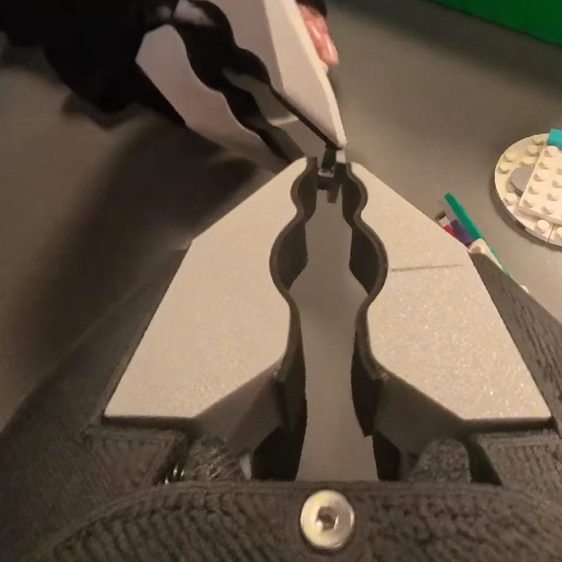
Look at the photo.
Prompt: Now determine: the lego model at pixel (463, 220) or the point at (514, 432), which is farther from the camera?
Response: the lego model at pixel (463, 220)

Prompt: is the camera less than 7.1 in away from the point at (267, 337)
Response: yes

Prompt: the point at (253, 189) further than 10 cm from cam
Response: yes

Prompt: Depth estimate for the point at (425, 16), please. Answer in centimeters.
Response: 26.2 cm

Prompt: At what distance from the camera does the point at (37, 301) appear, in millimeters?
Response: 215 mm

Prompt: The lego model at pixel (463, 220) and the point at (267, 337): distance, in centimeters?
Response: 11.0 cm

